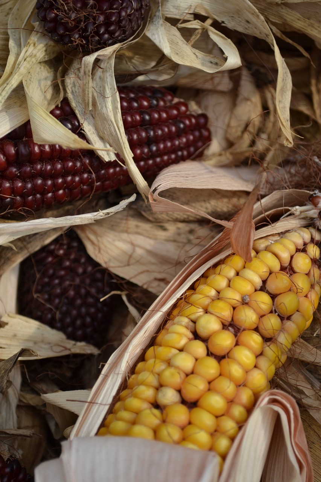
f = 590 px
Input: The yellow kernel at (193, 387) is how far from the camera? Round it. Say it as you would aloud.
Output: nineteen centimetres
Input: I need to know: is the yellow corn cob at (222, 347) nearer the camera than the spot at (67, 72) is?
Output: yep
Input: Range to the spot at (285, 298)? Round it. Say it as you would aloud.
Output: twenty-one centimetres
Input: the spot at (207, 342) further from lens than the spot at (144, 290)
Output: nope
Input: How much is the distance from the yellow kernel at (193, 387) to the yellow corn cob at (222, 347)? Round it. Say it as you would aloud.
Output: two centimetres
